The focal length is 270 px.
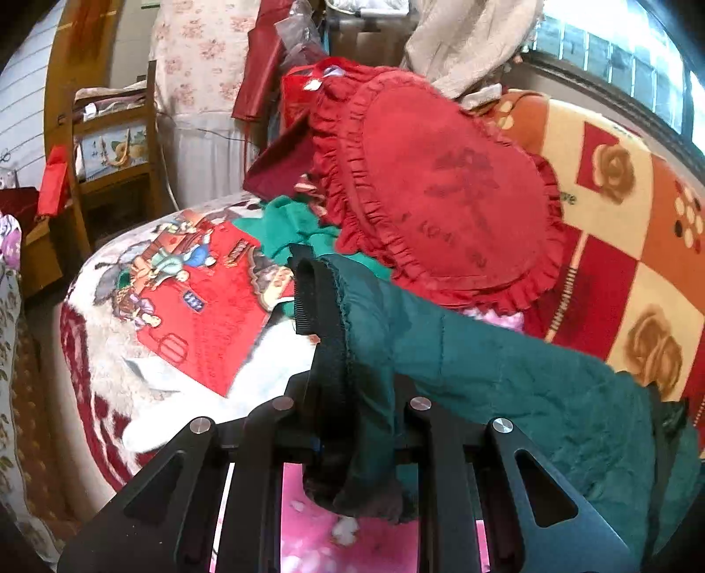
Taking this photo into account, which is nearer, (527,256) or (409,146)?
(409,146)

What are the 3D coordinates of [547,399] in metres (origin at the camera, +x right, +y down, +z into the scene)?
(0.142, 0.079, 0.144)

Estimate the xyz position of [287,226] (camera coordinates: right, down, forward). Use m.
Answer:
(-0.071, -0.072, 0.304)

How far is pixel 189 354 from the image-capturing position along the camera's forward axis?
173 millimetres

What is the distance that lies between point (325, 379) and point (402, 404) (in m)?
0.026

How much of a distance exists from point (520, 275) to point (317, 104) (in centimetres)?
39.2

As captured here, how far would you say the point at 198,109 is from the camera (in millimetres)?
773

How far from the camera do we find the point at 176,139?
826 mm

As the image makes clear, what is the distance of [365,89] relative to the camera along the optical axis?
29.9cm

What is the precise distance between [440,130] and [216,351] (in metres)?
0.368

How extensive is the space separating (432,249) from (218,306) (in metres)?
0.239

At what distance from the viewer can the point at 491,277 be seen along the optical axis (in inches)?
13.16

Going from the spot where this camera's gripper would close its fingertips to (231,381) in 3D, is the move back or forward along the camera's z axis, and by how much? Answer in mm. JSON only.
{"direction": "forward", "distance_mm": 49}

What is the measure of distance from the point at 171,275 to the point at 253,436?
18.9 centimetres

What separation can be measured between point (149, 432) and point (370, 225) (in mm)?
298

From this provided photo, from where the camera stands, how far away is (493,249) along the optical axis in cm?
33.1

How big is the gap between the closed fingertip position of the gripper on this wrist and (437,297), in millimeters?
207

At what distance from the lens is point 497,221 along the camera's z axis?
32.9 centimetres

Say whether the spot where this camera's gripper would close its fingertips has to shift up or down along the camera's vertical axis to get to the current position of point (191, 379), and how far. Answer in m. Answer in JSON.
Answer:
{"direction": "down", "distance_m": 0.031}

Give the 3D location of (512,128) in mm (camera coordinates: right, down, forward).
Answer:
(321, -314, 393)

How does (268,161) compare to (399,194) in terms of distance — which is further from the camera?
(268,161)

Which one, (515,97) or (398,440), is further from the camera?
(515,97)

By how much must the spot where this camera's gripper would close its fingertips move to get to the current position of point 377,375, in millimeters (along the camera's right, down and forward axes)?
(9, -8, -48)

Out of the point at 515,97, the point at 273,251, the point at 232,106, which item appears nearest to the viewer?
the point at 273,251

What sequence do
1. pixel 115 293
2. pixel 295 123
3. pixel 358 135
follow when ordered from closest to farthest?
pixel 115 293 → pixel 358 135 → pixel 295 123

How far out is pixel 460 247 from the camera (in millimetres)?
317

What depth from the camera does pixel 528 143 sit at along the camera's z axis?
0.381 metres
